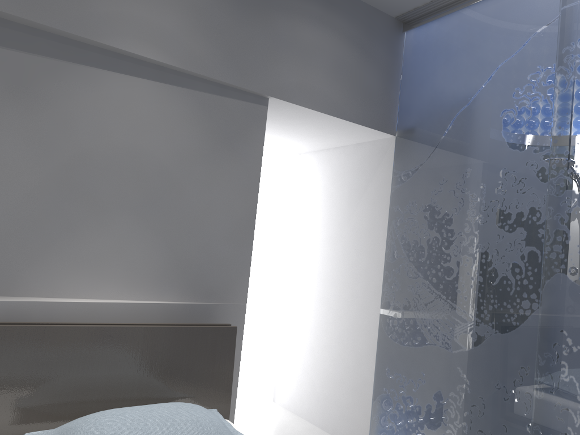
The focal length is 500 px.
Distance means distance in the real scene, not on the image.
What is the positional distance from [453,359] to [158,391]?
151cm

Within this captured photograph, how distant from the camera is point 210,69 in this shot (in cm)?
246

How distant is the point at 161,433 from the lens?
167 cm

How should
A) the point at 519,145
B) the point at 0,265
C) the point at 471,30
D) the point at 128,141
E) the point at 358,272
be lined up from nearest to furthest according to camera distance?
1. the point at 0,265
2. the point at 128,141
3. the point at 519,145
4. the point at 471,30
5. the point at 358,272

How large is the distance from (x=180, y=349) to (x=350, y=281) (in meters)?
1.52

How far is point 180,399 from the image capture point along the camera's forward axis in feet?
7.11

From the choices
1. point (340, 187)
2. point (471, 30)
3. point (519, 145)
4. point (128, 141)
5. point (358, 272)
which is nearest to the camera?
point (128, 141)

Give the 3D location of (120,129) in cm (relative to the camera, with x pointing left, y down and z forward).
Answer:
(76, -39, 226)

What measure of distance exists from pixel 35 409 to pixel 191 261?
898 millimetres

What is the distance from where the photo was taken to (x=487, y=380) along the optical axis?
246 centimetres

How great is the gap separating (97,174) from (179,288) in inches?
25.7

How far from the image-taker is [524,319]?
7.68 ft

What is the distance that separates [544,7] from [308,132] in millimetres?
1502

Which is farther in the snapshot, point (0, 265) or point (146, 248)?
point (146, 248)

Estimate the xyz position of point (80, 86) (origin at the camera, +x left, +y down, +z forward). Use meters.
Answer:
(0.90, -0.56, 2.16)

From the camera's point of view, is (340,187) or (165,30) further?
(340,187)

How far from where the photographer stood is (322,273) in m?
3.67

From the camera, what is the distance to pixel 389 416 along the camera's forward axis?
9.68 feet

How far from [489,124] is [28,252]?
2.28m

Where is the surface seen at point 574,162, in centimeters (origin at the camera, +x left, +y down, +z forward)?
(-126, -24, 222)

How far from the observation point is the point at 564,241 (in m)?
2.21

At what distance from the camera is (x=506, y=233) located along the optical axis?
8.12 feet

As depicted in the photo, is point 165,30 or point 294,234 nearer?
point 165,30
